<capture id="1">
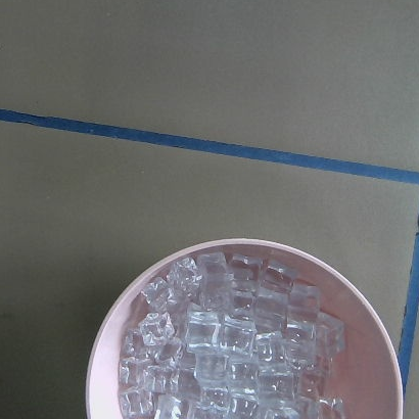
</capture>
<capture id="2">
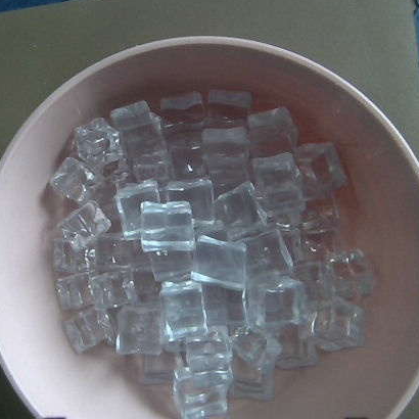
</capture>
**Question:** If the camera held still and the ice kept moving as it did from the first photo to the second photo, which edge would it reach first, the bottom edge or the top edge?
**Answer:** the top edge

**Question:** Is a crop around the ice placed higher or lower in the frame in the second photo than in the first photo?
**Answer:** higher

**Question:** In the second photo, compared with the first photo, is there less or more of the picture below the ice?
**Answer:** more

